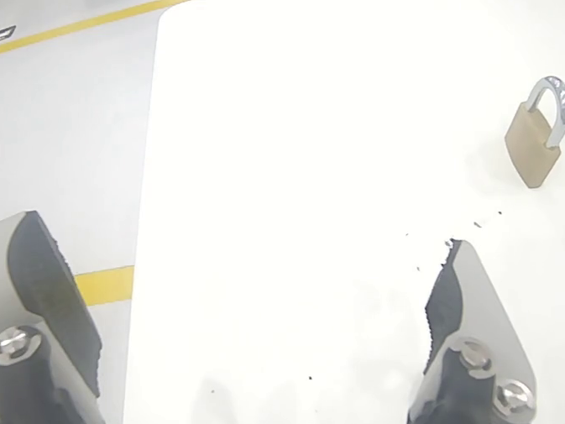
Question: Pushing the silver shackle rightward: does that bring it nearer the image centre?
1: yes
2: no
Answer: 2

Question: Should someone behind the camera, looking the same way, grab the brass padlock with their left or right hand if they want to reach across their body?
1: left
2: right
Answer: 1

